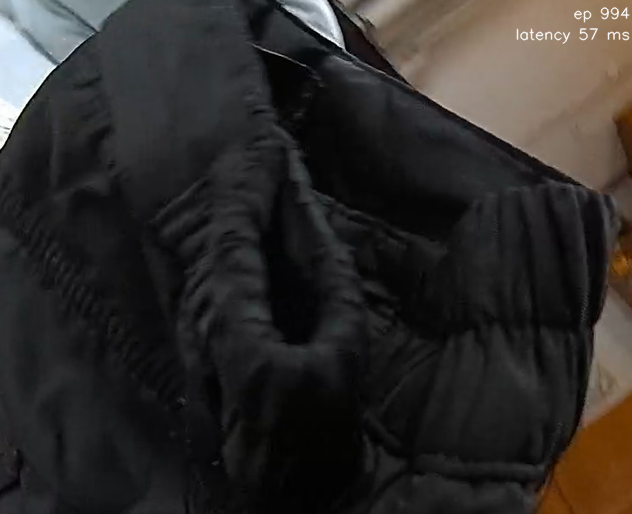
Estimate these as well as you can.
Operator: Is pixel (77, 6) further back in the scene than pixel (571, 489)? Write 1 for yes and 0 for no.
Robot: 0
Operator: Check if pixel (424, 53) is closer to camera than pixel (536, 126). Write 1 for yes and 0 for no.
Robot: 1
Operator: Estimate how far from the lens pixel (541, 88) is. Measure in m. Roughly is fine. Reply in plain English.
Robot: The camera is 2.6 m from pixel (541, 88).
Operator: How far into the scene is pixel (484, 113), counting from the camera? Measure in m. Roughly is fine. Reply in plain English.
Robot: It's 2.6 m away.
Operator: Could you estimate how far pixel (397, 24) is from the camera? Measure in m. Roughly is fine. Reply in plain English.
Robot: Roughly 2.1 m from the viewpoint.
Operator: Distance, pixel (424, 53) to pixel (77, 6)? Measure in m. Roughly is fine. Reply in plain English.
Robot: I'd say 1.8 m.
